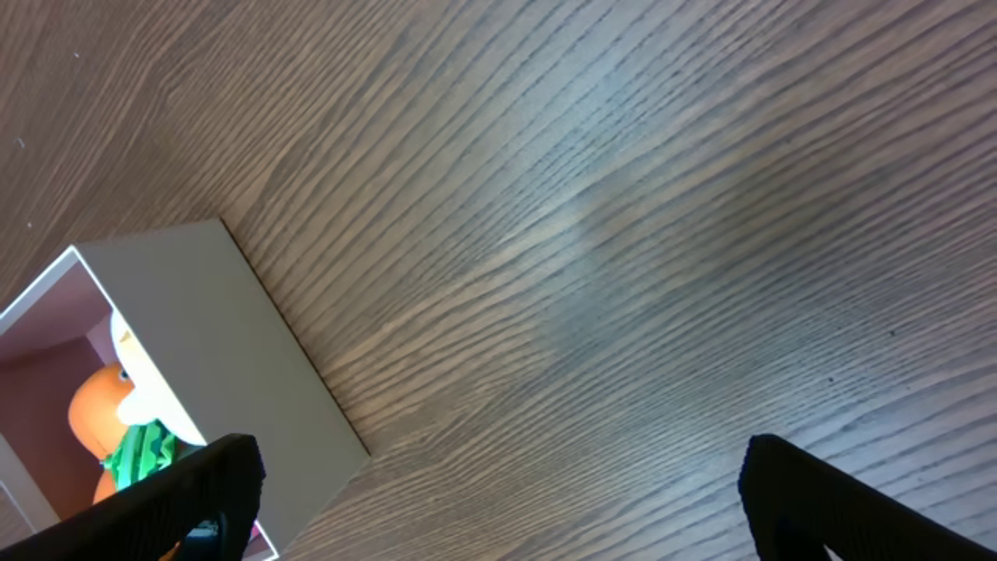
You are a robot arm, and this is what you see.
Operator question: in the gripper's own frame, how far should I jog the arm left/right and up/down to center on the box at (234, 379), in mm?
left: 146 mm / down: 97 mm
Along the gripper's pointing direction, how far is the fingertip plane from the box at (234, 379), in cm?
16.0 cm
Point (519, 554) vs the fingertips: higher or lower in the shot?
lower
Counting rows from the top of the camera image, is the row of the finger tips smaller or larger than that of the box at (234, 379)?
larger
